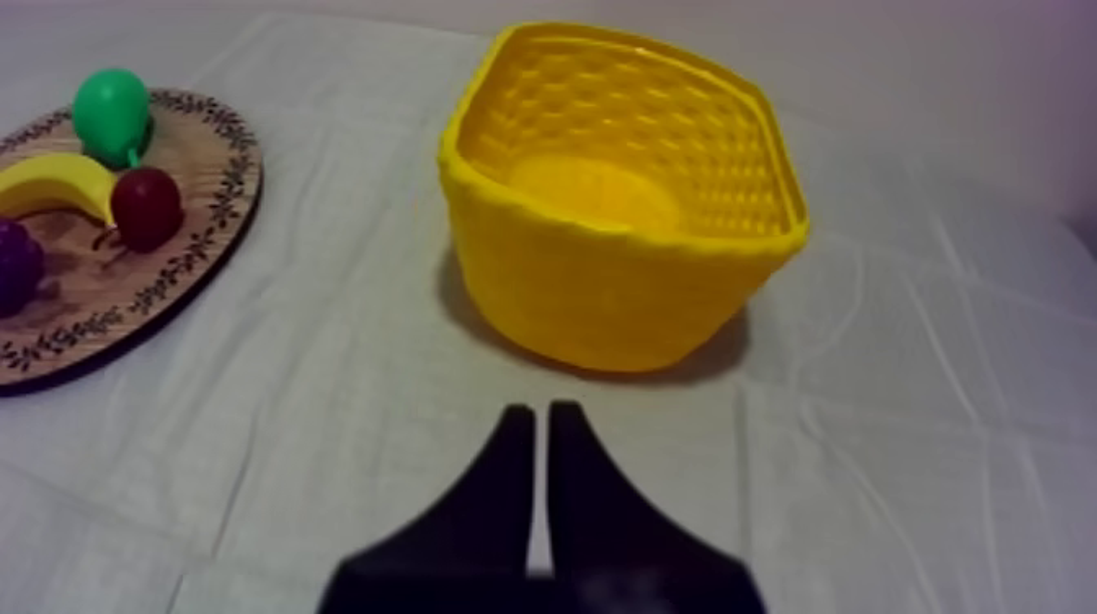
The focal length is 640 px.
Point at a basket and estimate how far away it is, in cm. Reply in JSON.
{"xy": [612, 245], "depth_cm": 25.3}
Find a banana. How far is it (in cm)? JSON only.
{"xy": [53, 182], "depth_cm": 31.7}
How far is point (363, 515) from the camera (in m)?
0.26
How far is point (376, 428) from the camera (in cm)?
28.8
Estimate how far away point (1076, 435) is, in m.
0.38
